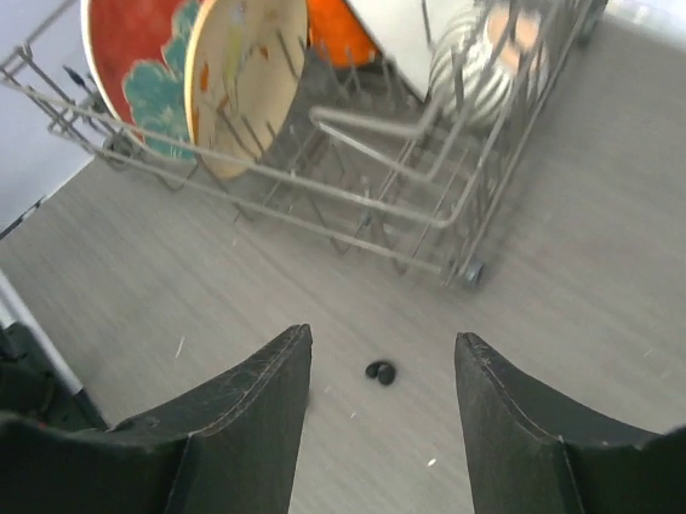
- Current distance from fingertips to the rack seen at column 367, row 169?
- roughly 39.9 centimeters
